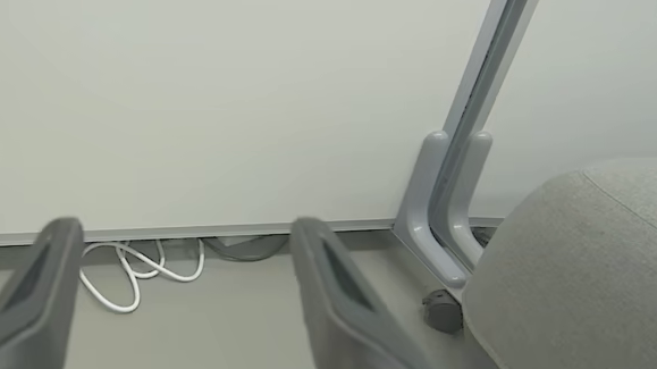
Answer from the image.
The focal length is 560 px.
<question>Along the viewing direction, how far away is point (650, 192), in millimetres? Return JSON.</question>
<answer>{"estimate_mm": 589}</answer>
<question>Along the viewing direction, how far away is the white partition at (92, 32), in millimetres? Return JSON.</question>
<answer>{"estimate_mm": 605}</answer>
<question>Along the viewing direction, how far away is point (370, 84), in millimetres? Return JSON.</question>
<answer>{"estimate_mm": 802}</answer>
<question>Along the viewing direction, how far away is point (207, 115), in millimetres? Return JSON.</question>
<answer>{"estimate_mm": 721}</answer>
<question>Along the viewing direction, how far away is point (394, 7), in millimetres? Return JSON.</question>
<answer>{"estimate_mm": 753}</answer>
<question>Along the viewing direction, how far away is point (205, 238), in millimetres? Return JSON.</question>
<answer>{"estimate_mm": 892}</answer>
